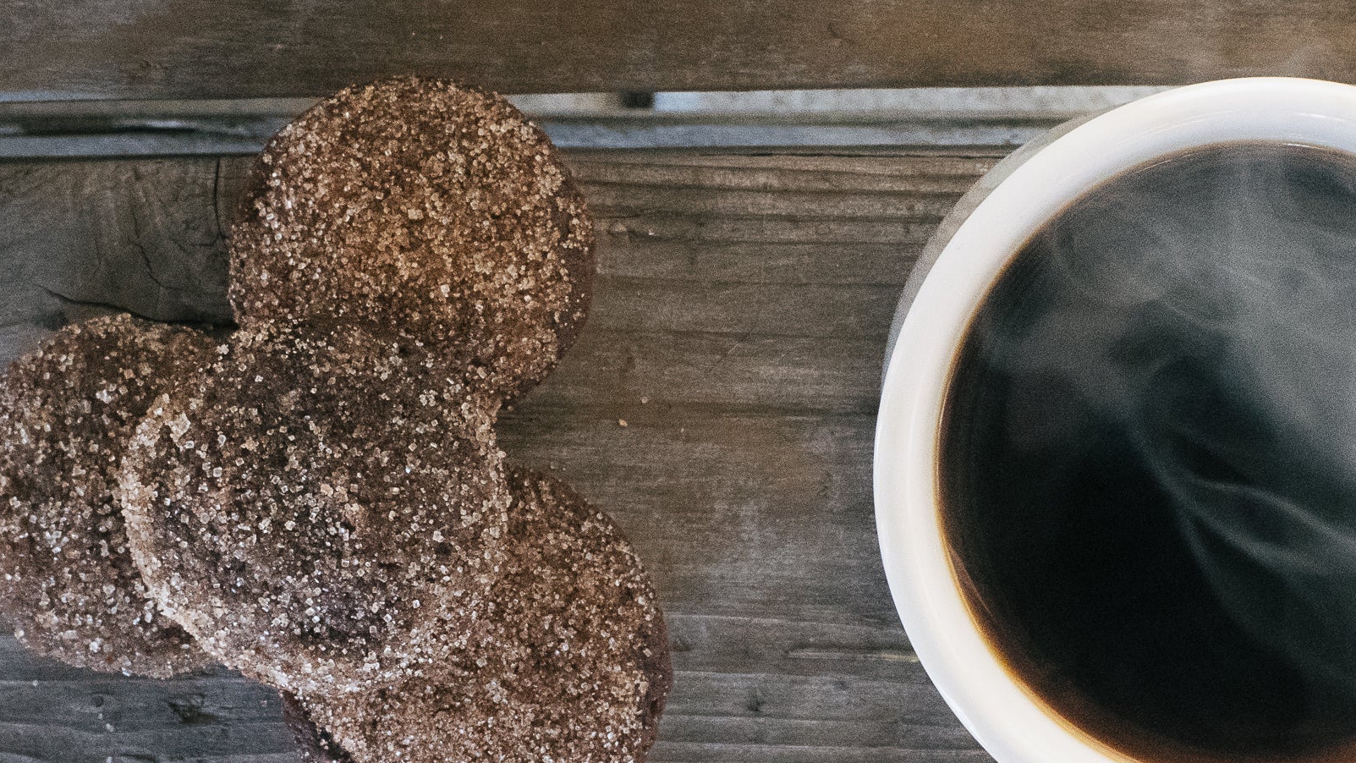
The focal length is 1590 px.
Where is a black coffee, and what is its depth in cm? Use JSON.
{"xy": [1258, 463], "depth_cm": 19.7}
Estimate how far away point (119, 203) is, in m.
0.241
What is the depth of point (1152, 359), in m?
0.195
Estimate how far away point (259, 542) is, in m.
0.192
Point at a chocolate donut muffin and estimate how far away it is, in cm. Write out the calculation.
Position in the image: (320, 506)
Edge pixels: (118, 492), (502, 520)
Apparent size = sqrt((502 - 118)**2 + (520 - 492)**2) = 385 px
True size ~ 4.7 cm
Depth = focal length * true size / apparent size = 1590 * 4.7 / 385 = 19.4 cm
